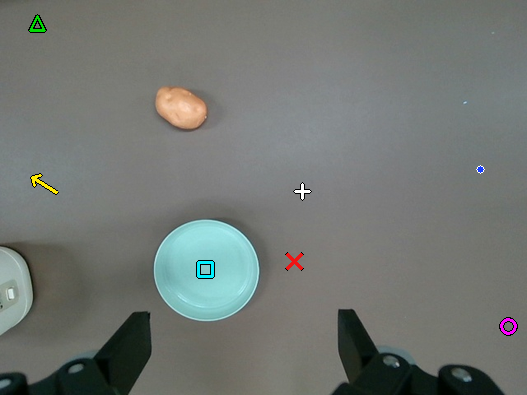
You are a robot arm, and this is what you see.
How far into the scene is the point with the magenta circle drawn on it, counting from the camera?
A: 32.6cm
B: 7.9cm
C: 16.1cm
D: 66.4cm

D

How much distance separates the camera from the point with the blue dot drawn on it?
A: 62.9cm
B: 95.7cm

A

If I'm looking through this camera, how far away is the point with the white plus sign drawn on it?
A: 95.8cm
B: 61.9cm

B

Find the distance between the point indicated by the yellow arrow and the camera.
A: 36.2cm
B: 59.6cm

B

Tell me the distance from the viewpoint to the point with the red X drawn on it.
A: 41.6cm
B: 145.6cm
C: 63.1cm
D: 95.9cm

C

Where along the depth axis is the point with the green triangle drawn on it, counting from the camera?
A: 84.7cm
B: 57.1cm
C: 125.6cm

B

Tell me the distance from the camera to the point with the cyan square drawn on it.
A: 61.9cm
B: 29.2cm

A

